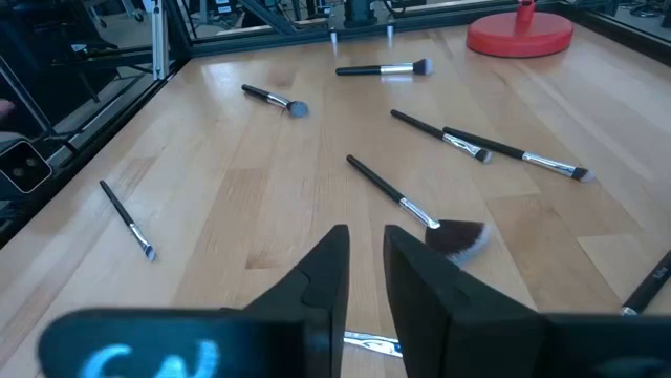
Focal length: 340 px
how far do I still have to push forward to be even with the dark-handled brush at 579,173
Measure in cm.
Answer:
About 15.3 centimetres along the axis.
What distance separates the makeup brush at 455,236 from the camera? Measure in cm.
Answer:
The depth is 22.8 centimetres.
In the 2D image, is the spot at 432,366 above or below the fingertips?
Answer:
The spot at 432,366 appears below the fingertips in the 2D image.
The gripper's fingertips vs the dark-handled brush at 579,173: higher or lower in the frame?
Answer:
The gripper's fingertips are lower in the frame.
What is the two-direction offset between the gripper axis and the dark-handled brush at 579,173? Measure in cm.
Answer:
Move 17.8 centimetres to the right and 2.5 centimetres down.
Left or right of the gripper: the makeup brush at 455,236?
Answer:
Right, as far as I can tell.
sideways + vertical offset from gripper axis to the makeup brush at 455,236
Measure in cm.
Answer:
To line the gripper up with the makeup brush at 455,236 in its own frame, it should move 7.0 centimetres to the right and 5.4 centimetres down.
